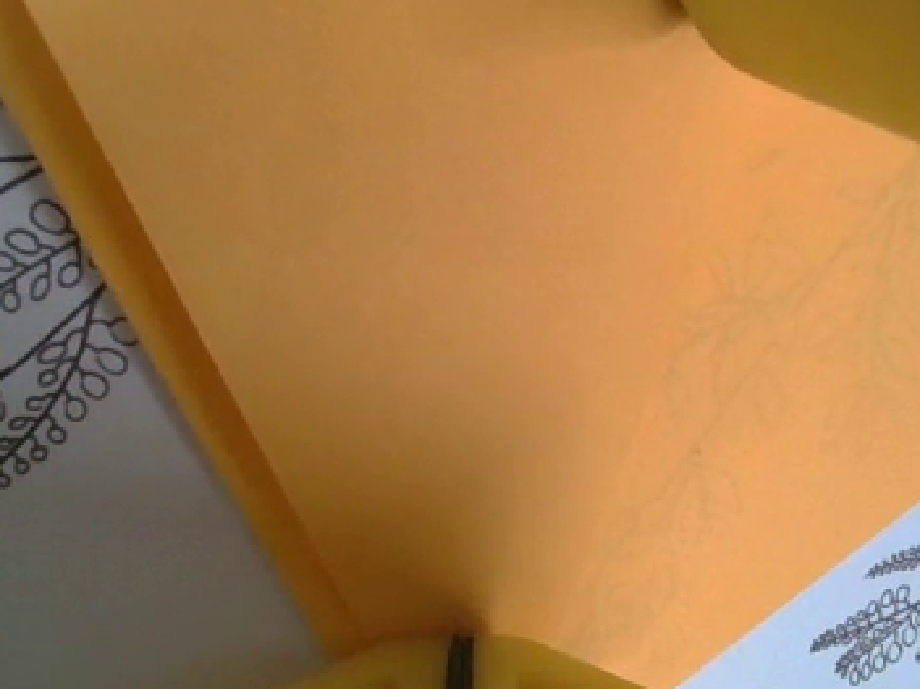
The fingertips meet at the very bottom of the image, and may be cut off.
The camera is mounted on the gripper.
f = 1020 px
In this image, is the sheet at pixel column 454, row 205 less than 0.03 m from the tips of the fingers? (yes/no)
no
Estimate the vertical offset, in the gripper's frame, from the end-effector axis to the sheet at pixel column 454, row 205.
0.043 m up
